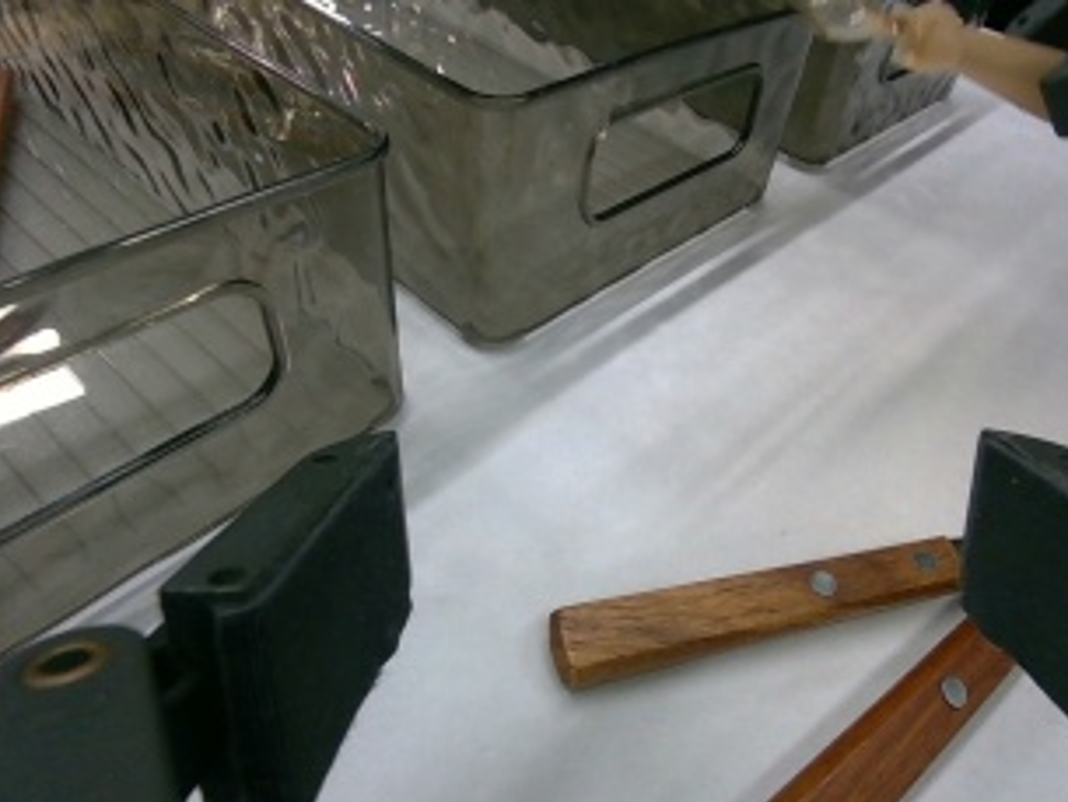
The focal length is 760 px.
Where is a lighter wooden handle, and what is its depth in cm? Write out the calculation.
Position in the image: (618, 639)
Edges: (749, 574), (762, 639)
Size in the image = √((762 - 749)² + (639 - 574)²) = 66 px
Physical size ≈ 1.4 cm
Depth = focal length × physical size / size in the image = 760 × 1.4 / 66 = 16.1 cm
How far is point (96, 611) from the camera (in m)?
0.155
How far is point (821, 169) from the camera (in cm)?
33.2
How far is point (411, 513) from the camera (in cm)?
18.3
